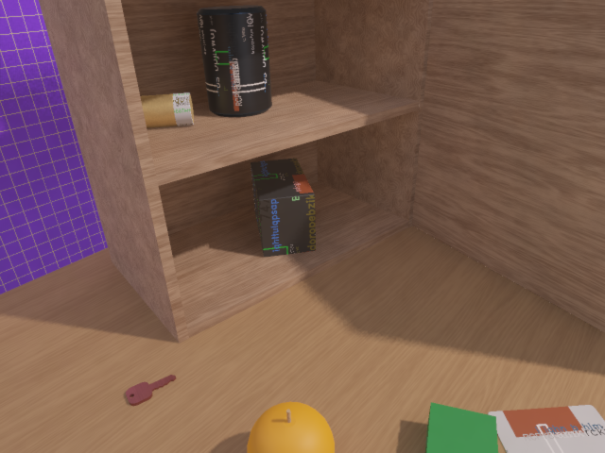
Let me check the distance from the can near column 235, row 59 to the key near column 146, row 390.
about 33.4cm
Let me check the distance from point column 207, row 240 to the battery near column 167, row 109.
about 19.2cm
Let me check the distance from point column 345, row 178 to the box near column 284, row 207.
about 20.1cm
Let me check the distance from point column 325, row 113 to point column 347, row 254.
about 17.3cm
Let me check the distance from point column 157, row 425 to point column 546, row 271.
about 39.9cm
Of the two, point column 347, row 254 and the can near column 235, row 59, which one is farther back?
point column 347, row 254
Camera-to-key near column 146, row 390 range?
about 38.7cm
What's the depth to the box near column 284, row 207?
about 52.5cm
